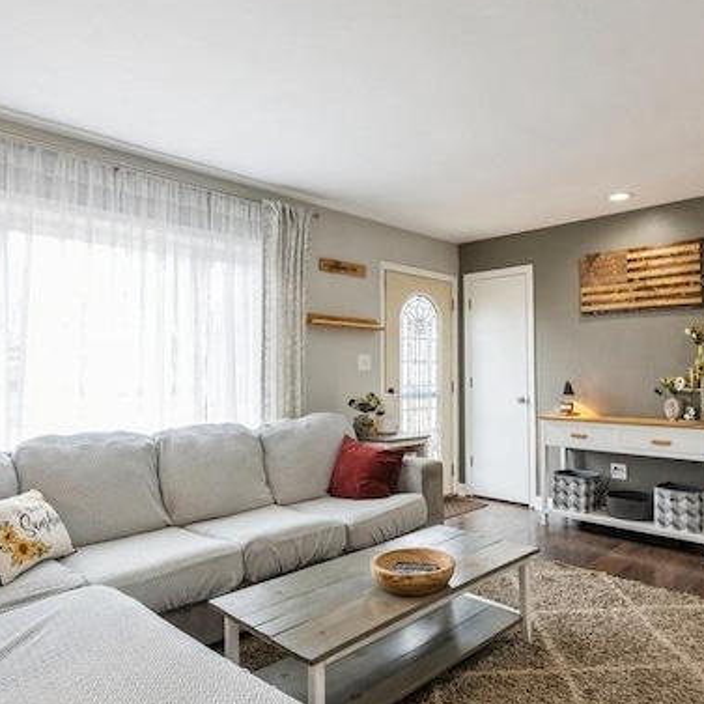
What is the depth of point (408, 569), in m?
2.038
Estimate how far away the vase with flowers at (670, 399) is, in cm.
390.0
